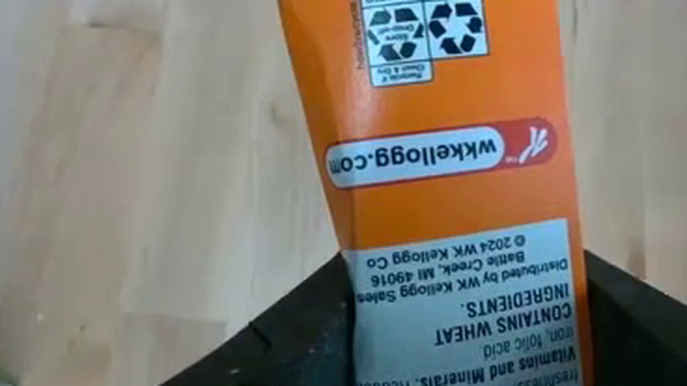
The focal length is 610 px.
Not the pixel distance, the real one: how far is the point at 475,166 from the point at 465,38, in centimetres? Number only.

1.8

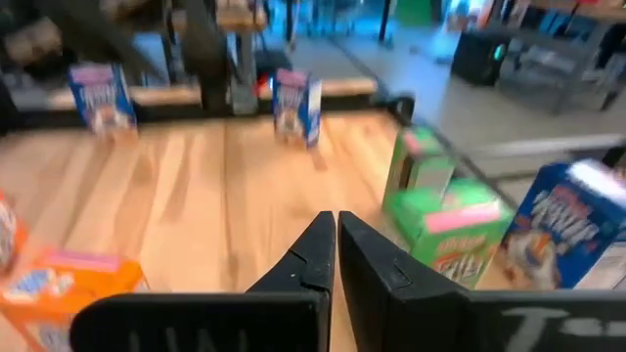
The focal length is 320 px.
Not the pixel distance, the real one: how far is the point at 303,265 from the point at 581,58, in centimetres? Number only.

348.5

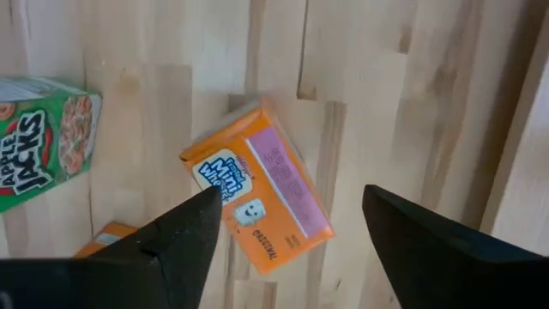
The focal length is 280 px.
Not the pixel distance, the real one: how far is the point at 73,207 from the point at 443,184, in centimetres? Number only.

34.3

